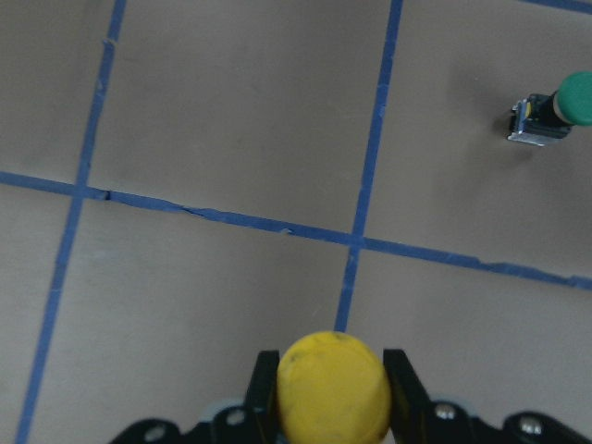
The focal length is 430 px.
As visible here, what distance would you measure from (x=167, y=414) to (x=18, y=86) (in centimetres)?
30.3

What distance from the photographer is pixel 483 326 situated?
361 millimetres

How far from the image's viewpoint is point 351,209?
1.189 ft

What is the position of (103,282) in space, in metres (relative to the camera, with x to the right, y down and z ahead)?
(-0.161, 0.049, 0.356)

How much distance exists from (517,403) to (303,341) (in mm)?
295

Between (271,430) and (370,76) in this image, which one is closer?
(271,430)

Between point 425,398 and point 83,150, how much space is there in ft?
1.114

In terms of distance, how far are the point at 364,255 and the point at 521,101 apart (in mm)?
182

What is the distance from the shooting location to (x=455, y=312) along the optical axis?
36.1 centimetres

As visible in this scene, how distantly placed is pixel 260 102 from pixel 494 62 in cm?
20.3

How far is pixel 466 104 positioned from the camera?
14.40 inches

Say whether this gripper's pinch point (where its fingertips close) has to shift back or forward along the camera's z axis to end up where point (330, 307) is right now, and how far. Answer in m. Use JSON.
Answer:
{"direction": "forward", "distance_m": 0.200}

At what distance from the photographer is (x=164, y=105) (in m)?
0.362

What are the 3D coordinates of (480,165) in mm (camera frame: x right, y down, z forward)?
(156, -50, 365)

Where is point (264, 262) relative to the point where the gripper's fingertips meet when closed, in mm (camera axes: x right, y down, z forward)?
(-40, -25, 200)

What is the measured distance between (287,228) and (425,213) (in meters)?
0.118

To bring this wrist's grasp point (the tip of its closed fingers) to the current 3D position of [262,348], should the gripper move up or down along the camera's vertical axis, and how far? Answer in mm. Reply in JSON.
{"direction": "down", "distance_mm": 46}

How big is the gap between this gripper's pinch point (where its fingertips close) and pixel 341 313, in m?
0.202

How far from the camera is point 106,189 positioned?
359mm

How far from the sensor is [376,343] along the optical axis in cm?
36.0

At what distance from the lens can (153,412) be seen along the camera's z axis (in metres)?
0.354

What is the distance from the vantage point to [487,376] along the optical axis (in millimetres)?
360

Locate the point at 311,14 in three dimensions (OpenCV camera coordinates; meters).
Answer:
(0.012, -0.178, 0.365)

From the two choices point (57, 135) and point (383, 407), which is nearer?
point (383, 407)
